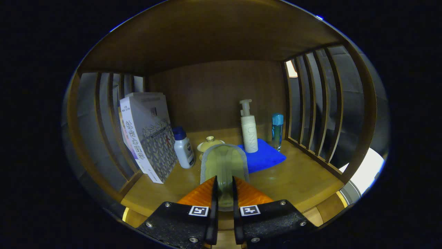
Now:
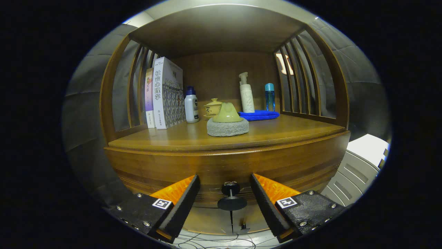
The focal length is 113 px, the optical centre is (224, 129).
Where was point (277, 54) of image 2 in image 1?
[288, 62]
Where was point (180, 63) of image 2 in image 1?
[161, 83]
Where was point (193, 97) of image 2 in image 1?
[184, 142]
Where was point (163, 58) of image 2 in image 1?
[128, 100]
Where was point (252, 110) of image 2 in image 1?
[256, 149]
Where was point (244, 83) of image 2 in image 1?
[246, 115]
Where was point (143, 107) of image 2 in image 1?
[131, 156]
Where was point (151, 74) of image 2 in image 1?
[125, 116]
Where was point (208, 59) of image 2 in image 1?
[197, 74]
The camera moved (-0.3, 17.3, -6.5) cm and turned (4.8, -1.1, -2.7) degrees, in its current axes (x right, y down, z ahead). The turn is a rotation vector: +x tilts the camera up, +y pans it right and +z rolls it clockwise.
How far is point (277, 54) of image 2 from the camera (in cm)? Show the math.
Match in image 1: (288, 62)
Lens distortion: too large to triangulate
Depth ≈ 37.3 cm
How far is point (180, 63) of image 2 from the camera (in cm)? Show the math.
Match in image 1: (161, 83)
Lens distortion: too large to triangulate
Depth ≈ 41.5 cm
